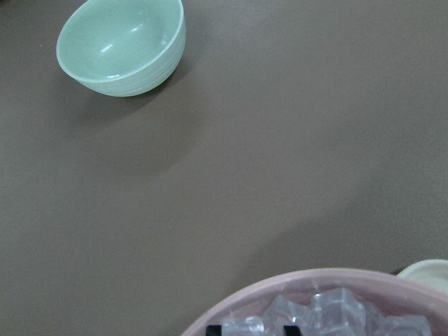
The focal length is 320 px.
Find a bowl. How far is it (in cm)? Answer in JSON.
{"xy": [120, 47], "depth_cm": 37.5}
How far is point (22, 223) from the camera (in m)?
0.312
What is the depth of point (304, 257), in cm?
24.7
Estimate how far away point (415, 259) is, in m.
0.231
